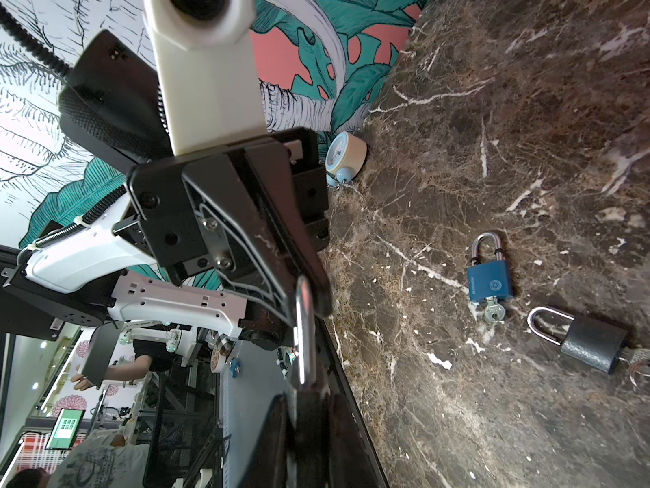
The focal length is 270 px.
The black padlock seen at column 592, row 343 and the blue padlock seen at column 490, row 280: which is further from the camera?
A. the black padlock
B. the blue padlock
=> B. the blue padlock
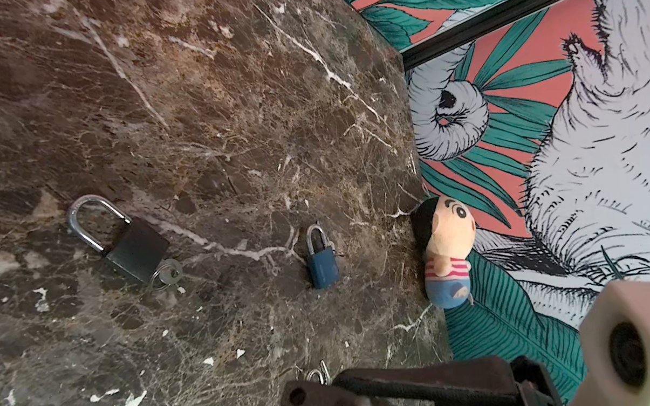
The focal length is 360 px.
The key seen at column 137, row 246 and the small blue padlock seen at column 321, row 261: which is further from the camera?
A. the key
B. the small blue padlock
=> B. the small blue padlock
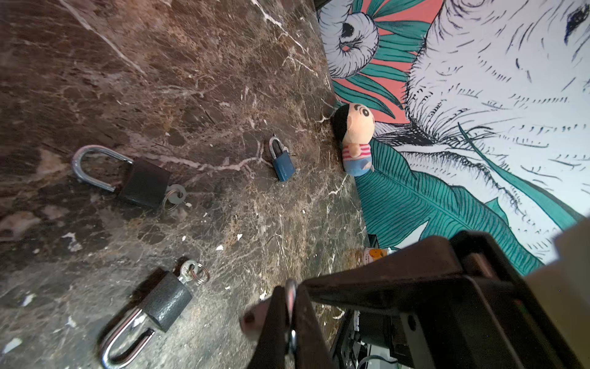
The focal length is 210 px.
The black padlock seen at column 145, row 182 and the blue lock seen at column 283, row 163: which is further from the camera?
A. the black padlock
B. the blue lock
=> B. the blue lock
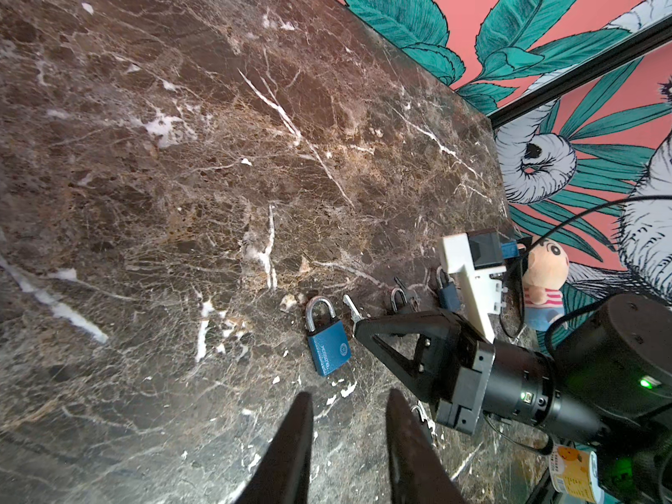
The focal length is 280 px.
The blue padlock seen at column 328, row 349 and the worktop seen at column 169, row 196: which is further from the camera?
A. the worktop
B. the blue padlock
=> B. the blue padlock
